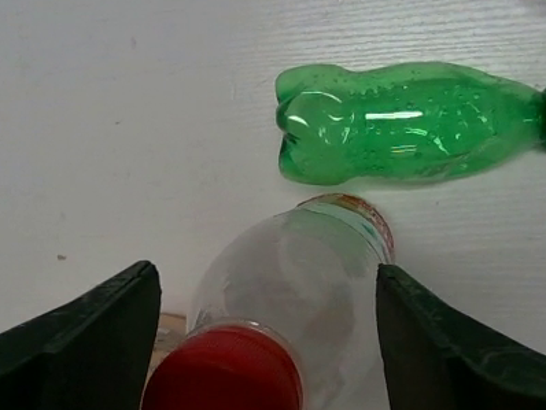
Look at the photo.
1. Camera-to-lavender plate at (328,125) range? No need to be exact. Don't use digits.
not visible
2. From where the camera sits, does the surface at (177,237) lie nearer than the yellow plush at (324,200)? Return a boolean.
no yellow plush in this image
3. Looking at this photo, is the green bottle at (417,135) farther from the camera than the surface at (10,147)? Return a boolean.
false
4. Give the pixel coordinates of the upright red-capped bottle.
(266,342)
